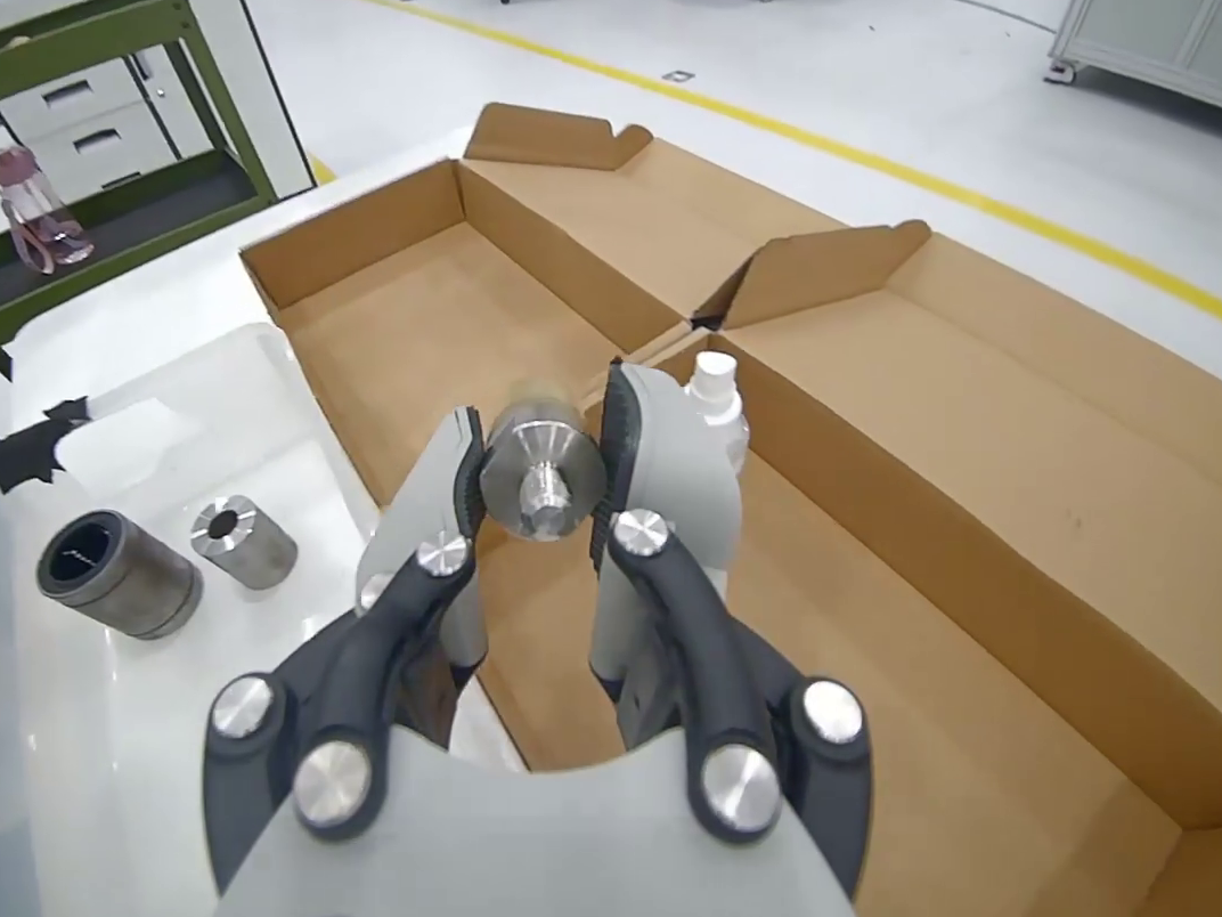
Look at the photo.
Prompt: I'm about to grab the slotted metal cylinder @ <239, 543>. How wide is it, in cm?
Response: around 4 cm

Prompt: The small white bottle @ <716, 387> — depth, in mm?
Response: around 221 mm

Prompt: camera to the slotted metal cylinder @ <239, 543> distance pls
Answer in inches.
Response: around 12 in

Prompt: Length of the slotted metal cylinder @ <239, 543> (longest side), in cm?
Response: around 6 cm

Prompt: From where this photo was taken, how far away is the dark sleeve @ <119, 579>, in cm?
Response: around 28 cm

